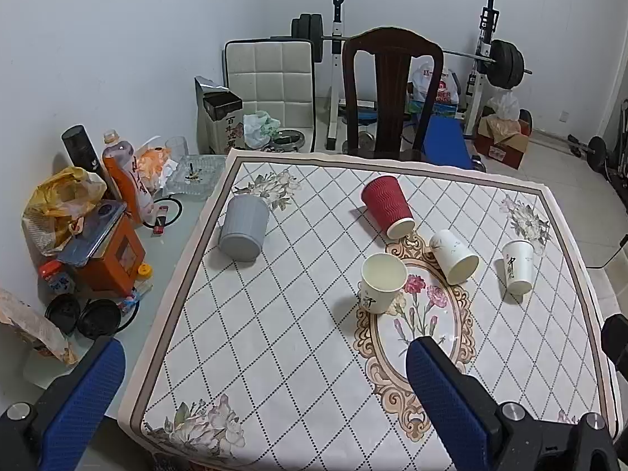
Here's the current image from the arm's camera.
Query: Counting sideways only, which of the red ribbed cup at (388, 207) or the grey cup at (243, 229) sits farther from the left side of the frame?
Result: The red ribbed cup.
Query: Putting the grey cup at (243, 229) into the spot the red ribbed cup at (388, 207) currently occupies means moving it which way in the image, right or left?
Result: Right.
